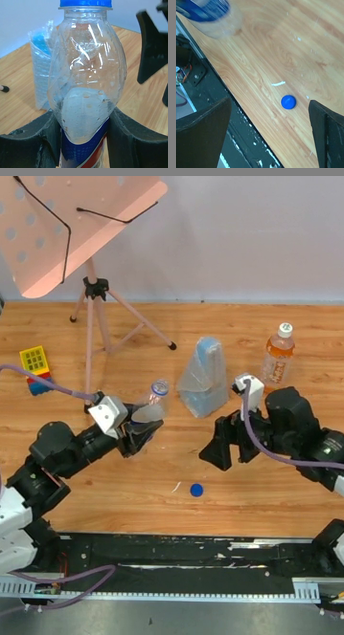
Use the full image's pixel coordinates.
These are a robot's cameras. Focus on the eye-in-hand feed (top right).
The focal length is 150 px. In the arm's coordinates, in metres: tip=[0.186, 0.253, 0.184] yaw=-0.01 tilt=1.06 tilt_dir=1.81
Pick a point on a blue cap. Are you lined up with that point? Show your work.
Blue cap: pixel (288, 102)
Where the gripper would land if it went straight down: (308, 101)
Error right in the picture ≈ -0.037 m
Error up in the picture ≈ -0.001 m
Picture right, in the arm's axes = (cos(yaw), sin(yaw)) = (cos(-0.01), sin(-0.01)) = (1.000, -0.010)
Picture up, in the arm's axes = (-sin(yaw), cos(yaw)) = (0.010, 1.000)
Move = error right × picture right + error up × picture up = -0.037 × (1.000, -0.010) + (-0.001) × (0.010, 1.000) = (-0.037, -0.001) m
Target = tip + move = (0.186, 0.253) + (-0.037, -0.001) = (0.149, 0.252) m
Distance to move = √((-0.037)² + (-0.001)²) = 0.037 m
Lined up (within 0.02 m)? 0.037 ≥ 0.02, so no
